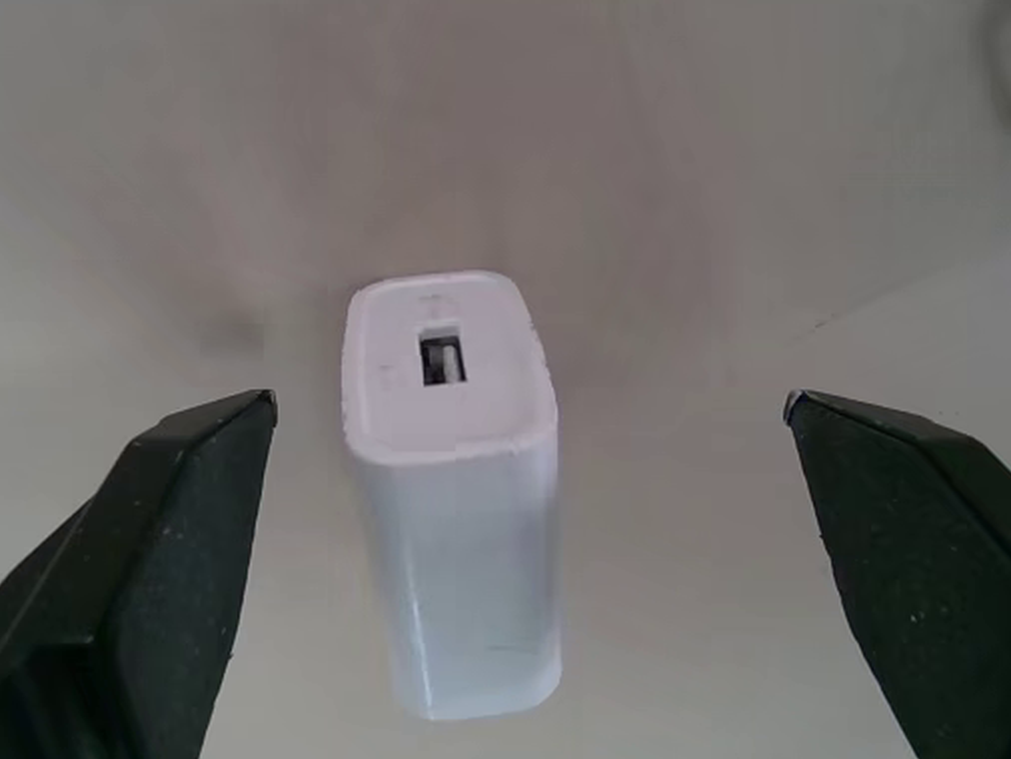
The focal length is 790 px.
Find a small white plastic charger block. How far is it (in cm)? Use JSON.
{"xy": [450, 486], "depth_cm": 8.4}
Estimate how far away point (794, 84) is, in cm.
9.6
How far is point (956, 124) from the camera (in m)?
0.10
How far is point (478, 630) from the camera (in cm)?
9.5
